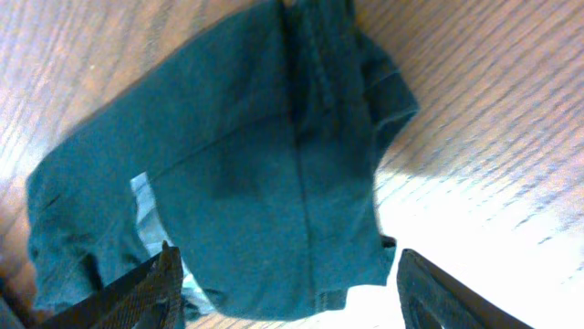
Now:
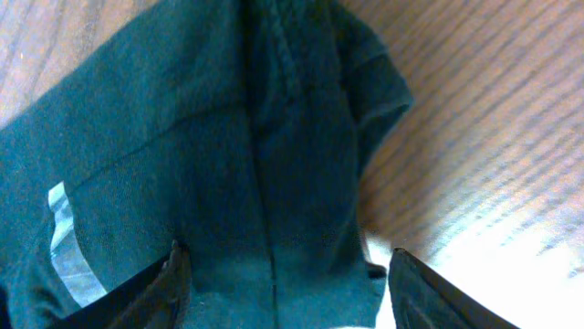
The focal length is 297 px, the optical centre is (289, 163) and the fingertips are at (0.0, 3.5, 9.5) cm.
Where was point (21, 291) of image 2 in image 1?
[111, 257]
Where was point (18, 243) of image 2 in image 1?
[104, 220]
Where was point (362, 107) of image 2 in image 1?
[380, 114]
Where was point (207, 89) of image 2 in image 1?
[262, 102]
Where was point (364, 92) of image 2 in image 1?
[381, 103]
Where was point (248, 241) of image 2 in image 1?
[290, 218]
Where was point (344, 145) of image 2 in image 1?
[365, 145]
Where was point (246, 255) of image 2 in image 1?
[289, 229]
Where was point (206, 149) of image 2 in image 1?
[261, 147]
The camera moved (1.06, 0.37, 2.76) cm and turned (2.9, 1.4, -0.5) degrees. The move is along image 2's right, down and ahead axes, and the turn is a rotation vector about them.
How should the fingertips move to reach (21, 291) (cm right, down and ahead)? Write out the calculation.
Match in image 1: (111, 257)
Lens distortion: small
With the camera's turn undone = (111, 257) rotated by (-2.9, -1.4, 0.5) degrees = (97, 274)
Parallax in x = 97 - 21 = 76 px
Pixels from centre = 97 - 289 = -192 px
Depth = (focal length * move right - pixels from centre * move ahead) / parallax = (297 * 1.06 - (-192) * 2.76) / 76 = (314.82 - (-529.92)) / 76 = 844.74 / 76 = 11.1 cm
Right of the camera = (x - centre x) * depth / focal length = (21 - 289) * 11.1 / 297 = -10.0 cm
Down from the camera = (y - centre y) * depth / focal length = (291 - 163) * 11.1 / 297 = 4.8 cm
Offset = (right, down, depth) - fingertips = (-10.0, 4.8, 11.1) - (0.0, 3.5, 9.5) = (-10.0, 1.3, 1.6) cm
Would the fingertips close on that exact spot? no
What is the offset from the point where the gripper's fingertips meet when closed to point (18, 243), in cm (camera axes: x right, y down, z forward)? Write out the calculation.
Match in image 1: (104, 220)
Lens distortion: small
With the camera's turn undone = (104, 220) rotated by (-2.9, -1.4, 0.5) degrees = (91, 235)
Parallax in x = 91 - 18 = 73 px
Pixels from centre = 91 - 289 = -198 px
Depth = (focal length * move right - pixels from centre * move ahead) / parallax = (297 * 1.06 - (-198) * 2.76) / 73 = (314.82 - (-546.48)) / 73 = 861.3 / 73 = 11.8 cm
Right of the camera = (x - centre x) * depth / focal length = (18 - 289) * 11.8 / 297 = -10.8 cm
Down from the camera = (y - centre y) * depth / focal length = (243 - 163) * 11.8 / 297 = 3.2 cm
Offset = (right, down, depth) - fingertips = (-10.8, 3.2, 11.8) - (0.0, 3.5, 9.5) = (-10.8, -0.3, 2.3) cm
Would the fingertips close on that exact spot? no
